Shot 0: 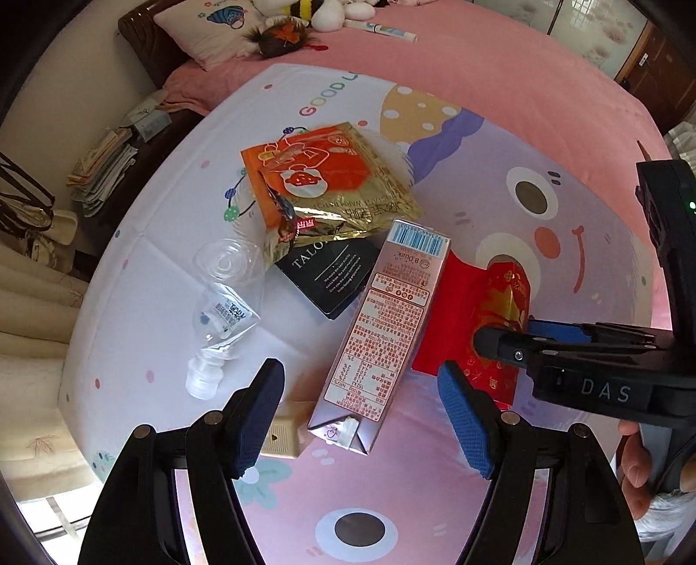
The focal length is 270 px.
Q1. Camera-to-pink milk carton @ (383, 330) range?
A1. Around 5.7 inches.

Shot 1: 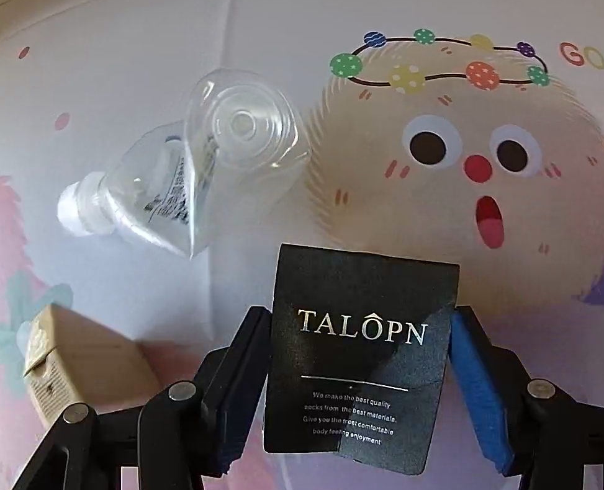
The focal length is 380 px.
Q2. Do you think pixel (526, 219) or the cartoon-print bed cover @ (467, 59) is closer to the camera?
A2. Pixel (526, 219).

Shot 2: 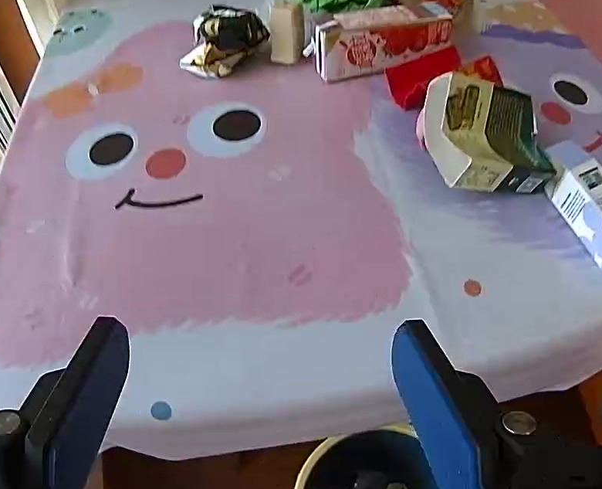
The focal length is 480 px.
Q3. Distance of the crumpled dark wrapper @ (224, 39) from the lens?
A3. Around 16.2 inches.

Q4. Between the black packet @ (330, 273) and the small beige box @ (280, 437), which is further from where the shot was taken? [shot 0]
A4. The black packet.

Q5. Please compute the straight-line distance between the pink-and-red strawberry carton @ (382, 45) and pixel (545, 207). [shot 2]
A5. Around 8.2 inches.

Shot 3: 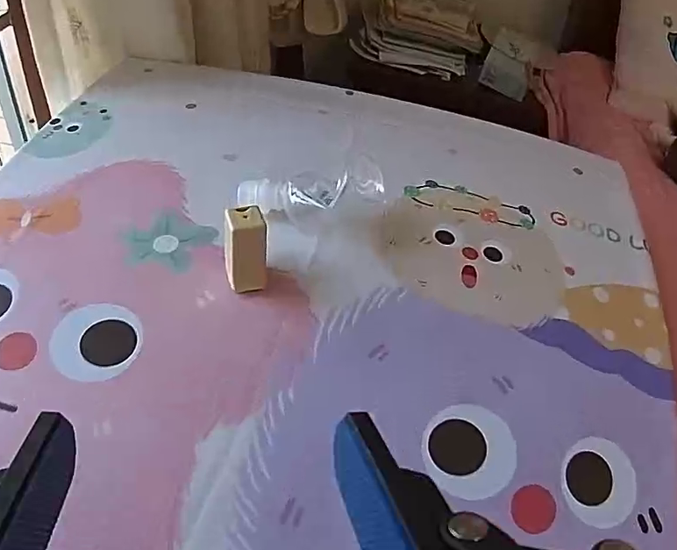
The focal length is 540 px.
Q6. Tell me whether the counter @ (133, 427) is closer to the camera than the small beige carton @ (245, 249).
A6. Yep.

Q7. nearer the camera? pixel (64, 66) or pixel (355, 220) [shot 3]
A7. Pixel (355, 220).

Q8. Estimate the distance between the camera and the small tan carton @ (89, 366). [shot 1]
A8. Around 4.5 inches.

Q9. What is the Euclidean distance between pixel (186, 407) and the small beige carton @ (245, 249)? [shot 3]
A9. Around 4.6 inches.

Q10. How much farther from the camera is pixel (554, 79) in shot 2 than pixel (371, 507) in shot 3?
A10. 13.3 inches.

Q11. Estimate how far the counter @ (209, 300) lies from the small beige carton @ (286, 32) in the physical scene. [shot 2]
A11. Around 10.6 inches.

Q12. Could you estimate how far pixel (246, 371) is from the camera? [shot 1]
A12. Around 3.3 inches.

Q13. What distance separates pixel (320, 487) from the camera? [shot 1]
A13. Around 5.6 inches.

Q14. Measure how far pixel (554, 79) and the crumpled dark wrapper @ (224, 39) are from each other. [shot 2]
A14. Around 13.7 inches.

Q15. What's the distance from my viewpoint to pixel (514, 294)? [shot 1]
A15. Around 6.0 inches.

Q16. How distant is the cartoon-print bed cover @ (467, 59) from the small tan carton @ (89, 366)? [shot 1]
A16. Around 9.2 inches.

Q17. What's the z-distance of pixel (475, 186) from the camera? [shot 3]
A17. Around 21.1 inches.

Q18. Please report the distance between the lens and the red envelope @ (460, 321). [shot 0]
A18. Around 7.1 inches.

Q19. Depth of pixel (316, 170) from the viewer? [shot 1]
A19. Around 6.9 inches.

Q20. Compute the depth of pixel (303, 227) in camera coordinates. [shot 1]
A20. Around 6.7 inches.

